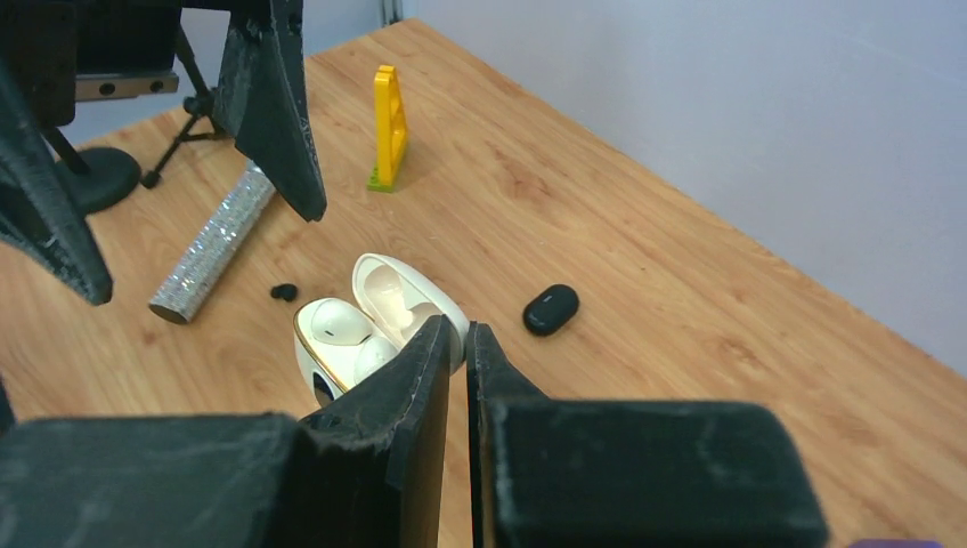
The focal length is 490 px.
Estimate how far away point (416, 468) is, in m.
0.068
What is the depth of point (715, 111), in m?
0.539
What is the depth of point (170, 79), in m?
0.213
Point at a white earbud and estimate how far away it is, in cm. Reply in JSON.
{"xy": [340, 324], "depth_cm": 15.1}
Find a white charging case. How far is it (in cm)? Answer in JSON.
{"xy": [397, 297], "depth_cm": 15.8}
